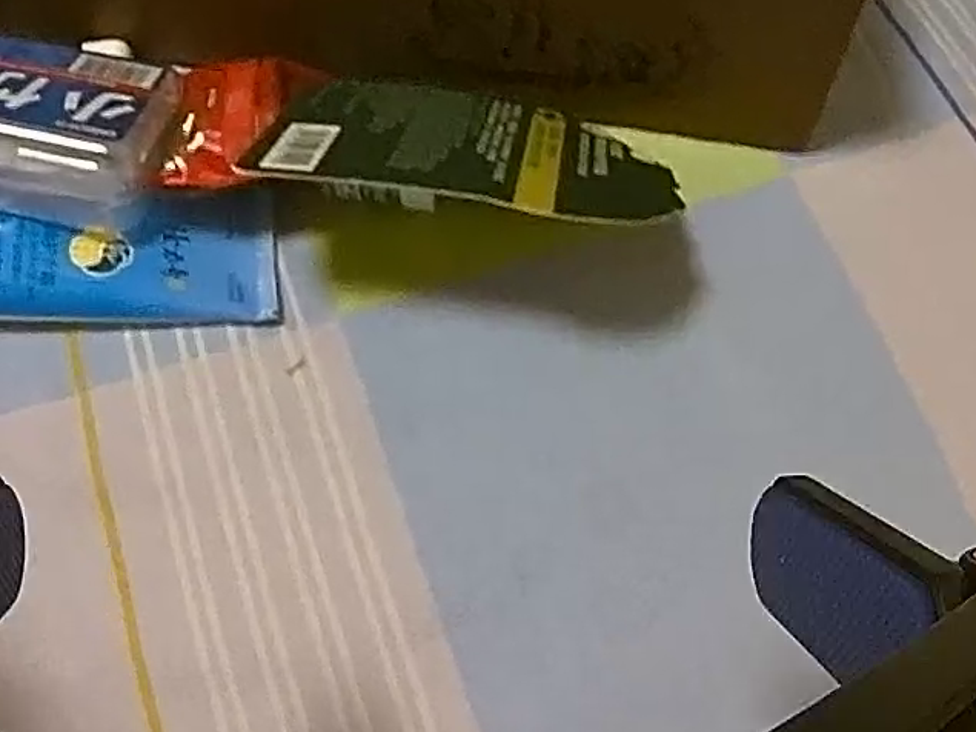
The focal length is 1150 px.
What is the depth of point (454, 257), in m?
0.336
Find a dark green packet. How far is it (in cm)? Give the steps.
Pixel: (343, 134)
Edge pixels: (275, 121), (675, 177)
Size in pixels = sqrt((675 - 275)**2 + (177 - 121)**2) = 404 px
True size ~ 11.0 cm
Depth = focal length * true size / size in pixels = 1150 * 11.0 / 404 = 31.3 cm
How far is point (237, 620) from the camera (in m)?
0.277
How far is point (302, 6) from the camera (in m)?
0.349
